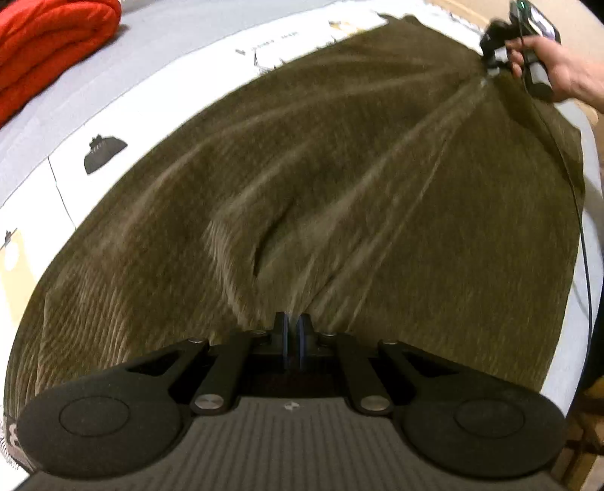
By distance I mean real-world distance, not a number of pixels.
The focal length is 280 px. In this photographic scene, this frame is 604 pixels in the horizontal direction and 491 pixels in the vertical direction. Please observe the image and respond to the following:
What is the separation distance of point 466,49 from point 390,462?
2.207 feet

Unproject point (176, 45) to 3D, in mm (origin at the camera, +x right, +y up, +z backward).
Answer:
(-203, 358, -356)

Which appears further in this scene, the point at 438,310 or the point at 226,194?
the point at 226,194

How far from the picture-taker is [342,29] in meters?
0.385

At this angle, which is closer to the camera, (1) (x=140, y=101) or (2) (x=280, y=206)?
(2) (x=280, y=206)

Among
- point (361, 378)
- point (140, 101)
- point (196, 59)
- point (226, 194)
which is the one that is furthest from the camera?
point (196, 59)

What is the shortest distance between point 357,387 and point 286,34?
1.626 ft

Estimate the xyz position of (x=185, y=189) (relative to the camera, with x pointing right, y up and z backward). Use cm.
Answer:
(-8.0, 4.7, -19.2)

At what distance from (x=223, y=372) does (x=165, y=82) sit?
15.22 inches

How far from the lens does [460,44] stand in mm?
399

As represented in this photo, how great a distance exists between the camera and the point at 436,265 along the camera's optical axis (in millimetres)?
188

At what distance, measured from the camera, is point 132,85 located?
0.306m

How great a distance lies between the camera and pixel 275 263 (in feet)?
0.586

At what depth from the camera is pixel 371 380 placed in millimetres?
71

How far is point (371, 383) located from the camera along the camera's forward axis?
70 mm

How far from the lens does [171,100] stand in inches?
11.24

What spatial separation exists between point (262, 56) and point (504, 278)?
40.3cm

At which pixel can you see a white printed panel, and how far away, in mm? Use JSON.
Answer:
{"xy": [158, 94], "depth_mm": 292}
